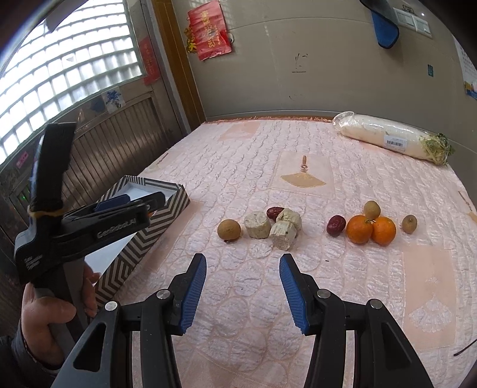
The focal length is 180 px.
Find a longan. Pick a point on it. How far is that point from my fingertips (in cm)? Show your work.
Where the fingertips would meet: at (241, 262), depth: about 12.9 cm
Longan: at (229, 229), depth: about 21.7 cm
Ahead = object depth - fingertip depth = 21.7 - 12.9 = 8.8 cm
Right of the fingertips: about -1.4 cm
Down from the fingertips: about -1.6 cm
Total distance = sqrt(ahead^2 + right^2 + down^2) = sqrt(8.8^2 + (-1.4)^2 + (-1.6)^2) = 9.1 cm
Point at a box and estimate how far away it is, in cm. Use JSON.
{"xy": [155, 221], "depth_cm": 24.9}
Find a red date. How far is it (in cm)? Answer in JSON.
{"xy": [274, 212], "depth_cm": 22.8}
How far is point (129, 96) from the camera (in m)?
0.47
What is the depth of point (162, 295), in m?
0.07
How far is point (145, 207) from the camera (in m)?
0.13
